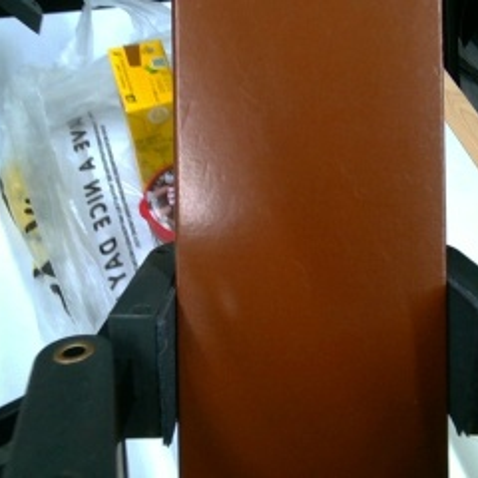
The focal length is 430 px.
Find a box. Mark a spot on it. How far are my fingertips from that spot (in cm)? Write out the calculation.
Where the fingertips would meet: at (296, 264), depth ≈ 11.2 cm
Box: at (309, 198), depth ≈ 7.8 cm
Forward = object depth − fingertip depth = 7.8 − 11.2 = -3.4 cm
Right of the fingertips ≈ 0.0 cm
Down from the fingertips ≈ -1.4 cm
Total distance = √(forward² + right² + down²) = √((-3.4)² + 0.0² + (-1.4)²) = 3.7 cm
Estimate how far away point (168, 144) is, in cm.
32.8
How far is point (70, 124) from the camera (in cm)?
40.0
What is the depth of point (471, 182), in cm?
42.6
